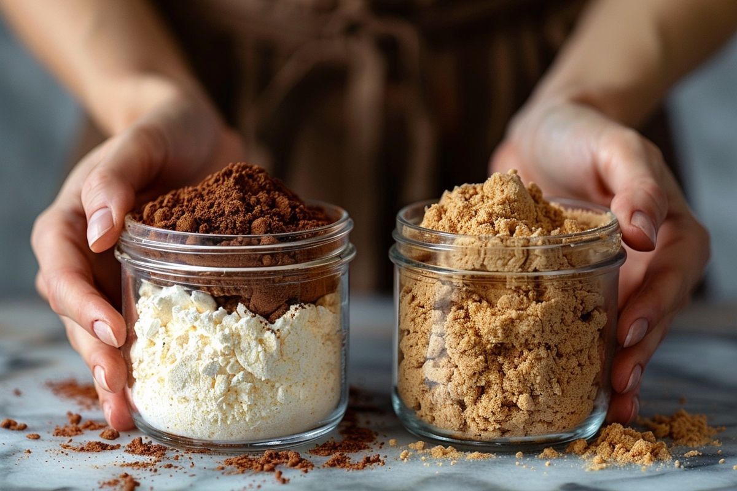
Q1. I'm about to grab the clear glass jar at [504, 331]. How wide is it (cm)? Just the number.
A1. 10.3

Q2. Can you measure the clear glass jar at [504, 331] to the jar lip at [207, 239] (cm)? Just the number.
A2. 11.2

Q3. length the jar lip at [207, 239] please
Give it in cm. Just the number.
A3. 8.6

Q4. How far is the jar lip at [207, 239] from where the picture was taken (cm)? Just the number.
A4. 45.7

